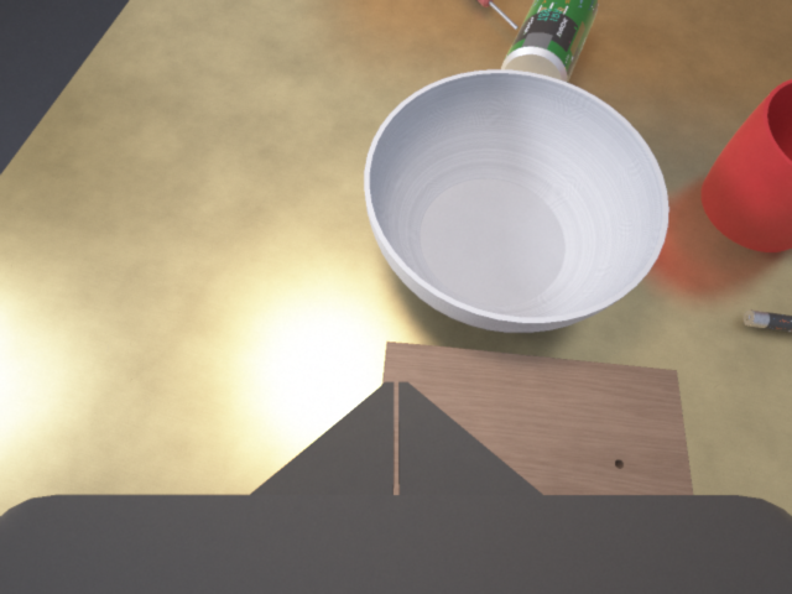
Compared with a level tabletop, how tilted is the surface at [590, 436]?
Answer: 0 deg
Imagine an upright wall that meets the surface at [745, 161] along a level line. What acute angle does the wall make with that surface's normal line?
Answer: 87 deg
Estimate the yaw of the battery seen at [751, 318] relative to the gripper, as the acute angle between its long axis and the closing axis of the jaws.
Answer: 9 deg
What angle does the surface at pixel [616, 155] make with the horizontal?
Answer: 77 deg
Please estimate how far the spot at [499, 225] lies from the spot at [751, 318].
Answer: 22cm
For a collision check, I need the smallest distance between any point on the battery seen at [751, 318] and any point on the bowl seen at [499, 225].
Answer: 13cm
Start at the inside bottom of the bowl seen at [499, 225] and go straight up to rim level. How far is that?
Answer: 8cm
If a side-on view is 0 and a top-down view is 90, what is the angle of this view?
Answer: 66 deg
